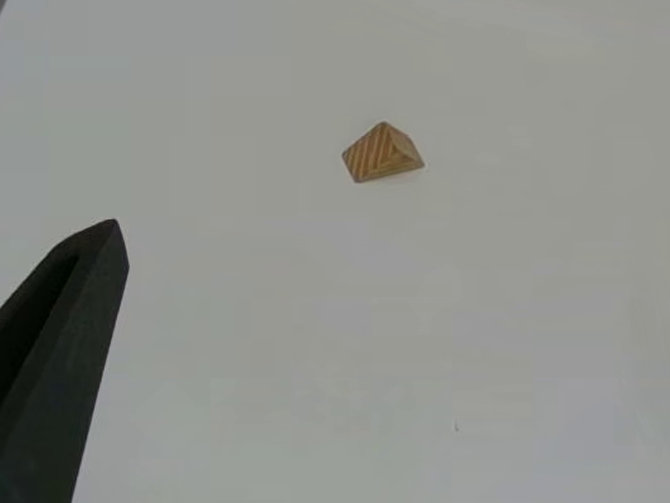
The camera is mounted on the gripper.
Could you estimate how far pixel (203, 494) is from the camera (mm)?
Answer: About 394mm
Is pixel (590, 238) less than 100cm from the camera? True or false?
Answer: True
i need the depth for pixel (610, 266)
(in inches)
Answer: About 19.1in
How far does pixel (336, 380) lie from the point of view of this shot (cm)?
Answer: About 43.1cm
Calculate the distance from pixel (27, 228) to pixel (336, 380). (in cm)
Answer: About 19.3cm
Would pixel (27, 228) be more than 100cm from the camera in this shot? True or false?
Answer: False
